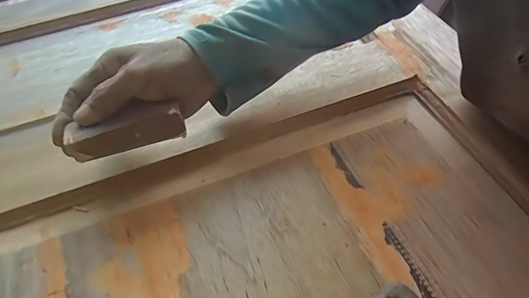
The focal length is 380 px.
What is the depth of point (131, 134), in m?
0.318
